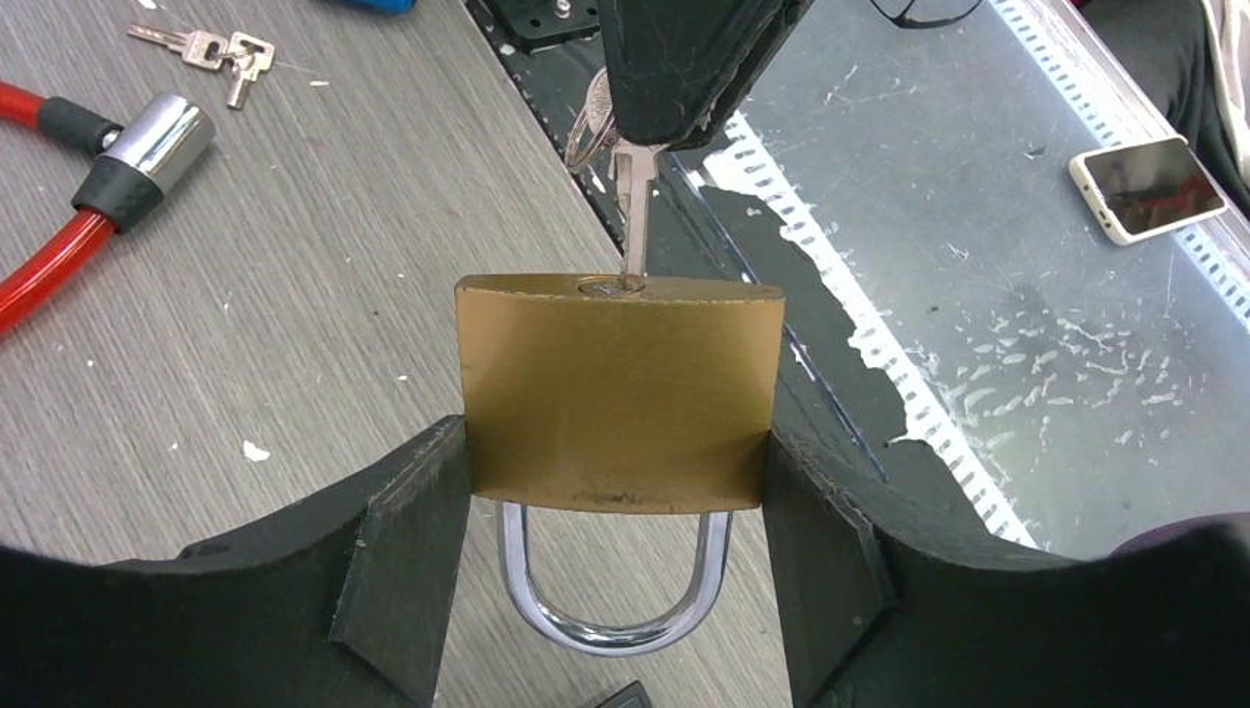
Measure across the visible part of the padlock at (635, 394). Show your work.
True size ≈ 6.4 cm
Edge pixels: (463, 389), (772, 399)
Size in the image = √((772 − 463)² + (399 − 389)²) = 309 px
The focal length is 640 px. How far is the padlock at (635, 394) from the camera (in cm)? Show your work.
Distance from the camera = focal length × true size ÷ size in the image = 640 × 6.4 ÷ 309 = 13.3 cm
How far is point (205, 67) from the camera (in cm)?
29.4
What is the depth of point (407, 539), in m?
0.102
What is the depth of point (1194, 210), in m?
0.529
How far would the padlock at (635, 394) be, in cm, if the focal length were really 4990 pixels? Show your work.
Distance from the camera = focal length × true size ÷ size in the image = 4990 × 6.4 ÷ 309 = 103.4 cm
